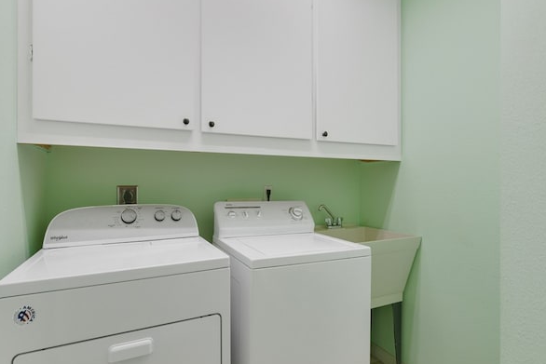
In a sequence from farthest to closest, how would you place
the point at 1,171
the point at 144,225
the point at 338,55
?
the point at 338,55
the point at 144,225
the point at 1,171

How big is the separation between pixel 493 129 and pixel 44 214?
7.57ft

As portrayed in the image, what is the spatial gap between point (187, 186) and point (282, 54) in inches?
36.8

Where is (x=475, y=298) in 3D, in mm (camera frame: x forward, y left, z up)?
(1529, -1064, -614)

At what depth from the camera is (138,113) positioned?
1.24 meters

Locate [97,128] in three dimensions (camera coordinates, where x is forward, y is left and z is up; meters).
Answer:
(1.19, 0.74, 0.23)

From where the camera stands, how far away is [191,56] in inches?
52.9

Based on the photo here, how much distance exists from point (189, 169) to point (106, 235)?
608 mm

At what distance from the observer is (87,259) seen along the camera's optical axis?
3.43 ft

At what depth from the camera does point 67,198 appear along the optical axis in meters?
1.48

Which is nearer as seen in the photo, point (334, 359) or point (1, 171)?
point (1, 171)

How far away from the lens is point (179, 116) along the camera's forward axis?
1312mm

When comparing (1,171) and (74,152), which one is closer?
(1,171)

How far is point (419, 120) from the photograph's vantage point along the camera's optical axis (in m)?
1.84

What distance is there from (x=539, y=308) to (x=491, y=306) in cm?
93

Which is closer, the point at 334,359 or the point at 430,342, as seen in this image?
the point at 334,359

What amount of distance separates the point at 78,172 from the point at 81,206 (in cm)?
18

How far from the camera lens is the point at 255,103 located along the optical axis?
4.86ft

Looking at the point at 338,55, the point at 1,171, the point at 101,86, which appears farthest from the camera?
the point at 338,55

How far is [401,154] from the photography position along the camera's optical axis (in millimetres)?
1962

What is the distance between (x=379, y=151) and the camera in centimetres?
188

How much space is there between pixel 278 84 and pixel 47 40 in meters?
1.00

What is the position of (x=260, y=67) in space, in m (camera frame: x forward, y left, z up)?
(1.50, 0.07, 0.59)
